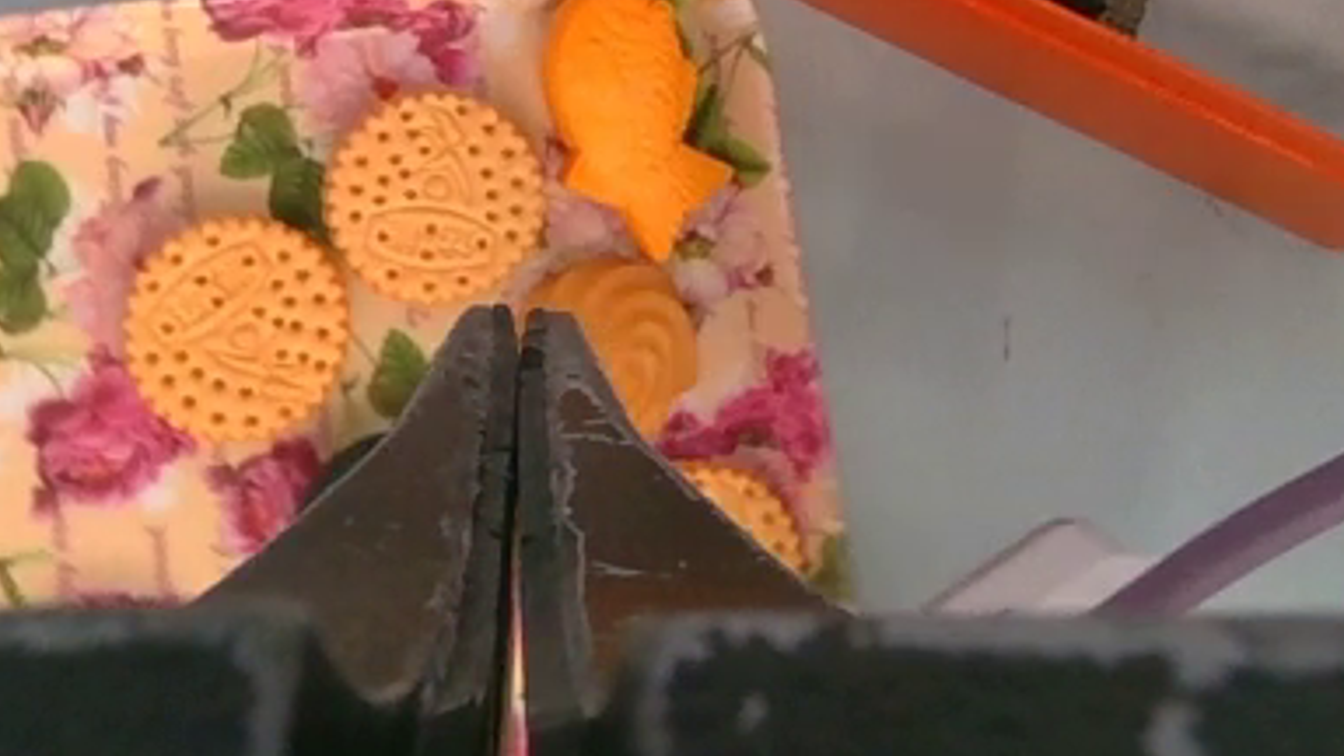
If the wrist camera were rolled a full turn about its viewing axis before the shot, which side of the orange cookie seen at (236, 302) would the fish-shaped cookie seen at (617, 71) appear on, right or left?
Right.
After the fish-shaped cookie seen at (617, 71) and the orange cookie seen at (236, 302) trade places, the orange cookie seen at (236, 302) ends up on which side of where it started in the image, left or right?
Right.
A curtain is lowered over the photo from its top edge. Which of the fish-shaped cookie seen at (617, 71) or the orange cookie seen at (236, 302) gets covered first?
The fish-shaped cookie.
